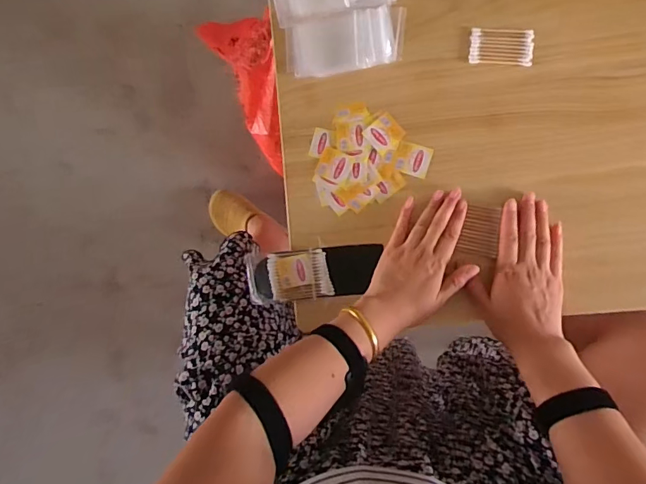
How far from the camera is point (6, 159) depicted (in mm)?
1126

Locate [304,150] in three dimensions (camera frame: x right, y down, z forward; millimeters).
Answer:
(-24, -120, 604)

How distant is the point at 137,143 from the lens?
125.4 centimetres

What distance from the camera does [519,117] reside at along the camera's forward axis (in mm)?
560

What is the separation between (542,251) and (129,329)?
3.226 feet

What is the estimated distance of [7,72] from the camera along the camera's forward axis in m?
1.106

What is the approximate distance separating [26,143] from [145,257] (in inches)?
15.98

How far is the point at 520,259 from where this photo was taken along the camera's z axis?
527 mm

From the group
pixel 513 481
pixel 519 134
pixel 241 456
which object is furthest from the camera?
pixel 519 134

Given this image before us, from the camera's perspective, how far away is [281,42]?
0.613 meters

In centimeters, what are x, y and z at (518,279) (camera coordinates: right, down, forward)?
(22.0, 4.2, 52.0)

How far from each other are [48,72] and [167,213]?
445 mm

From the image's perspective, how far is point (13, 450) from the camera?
1.002 metres

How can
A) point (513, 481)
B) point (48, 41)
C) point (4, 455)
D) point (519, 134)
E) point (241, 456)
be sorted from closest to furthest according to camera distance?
point (241, 456)
point (513, 481)
point (519, 134)
point (4, 455)
point (48, 41)

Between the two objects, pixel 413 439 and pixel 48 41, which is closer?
pixel 413 439

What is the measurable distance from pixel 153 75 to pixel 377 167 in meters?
0.861

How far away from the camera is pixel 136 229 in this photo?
1.229 meters

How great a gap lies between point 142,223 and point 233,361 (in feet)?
2.595

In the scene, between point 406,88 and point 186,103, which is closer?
point 406,88

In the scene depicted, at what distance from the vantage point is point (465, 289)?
21.18 inches

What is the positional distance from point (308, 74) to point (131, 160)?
2.702ft

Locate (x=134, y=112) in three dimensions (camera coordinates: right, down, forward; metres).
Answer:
(-0.506, -0.347, 1.239)

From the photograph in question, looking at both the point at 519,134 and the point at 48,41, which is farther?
the point at 48,41
